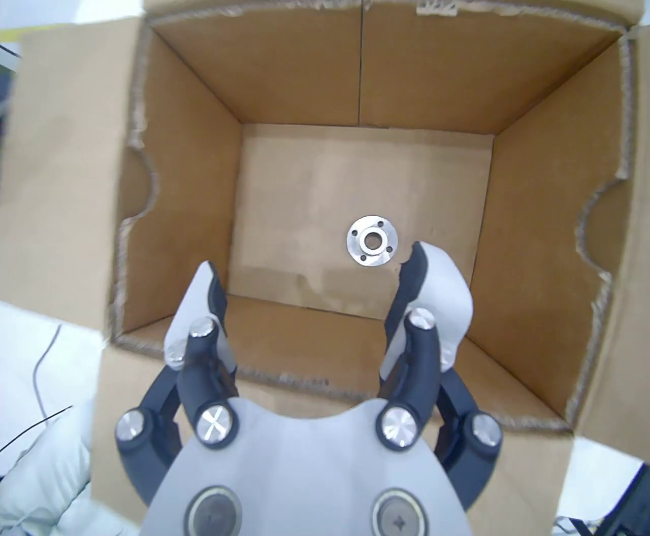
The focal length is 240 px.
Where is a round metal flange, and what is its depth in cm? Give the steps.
Position in the image: (371, 239)
Edge pixels: (346, 240), (397, 240)
Size in pixels = 397 − 346 = 51 px
Actual size ≈ 5.8 cm
Distance from the camera = focal length × actual size ÷ size in pixels = 240 × 5.8 ÷ 51 = 27.3 cm
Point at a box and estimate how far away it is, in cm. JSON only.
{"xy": [235, 136], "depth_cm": 28.6}
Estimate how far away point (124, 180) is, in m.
0.164
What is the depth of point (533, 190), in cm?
17.9
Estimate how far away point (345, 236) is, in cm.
28.5
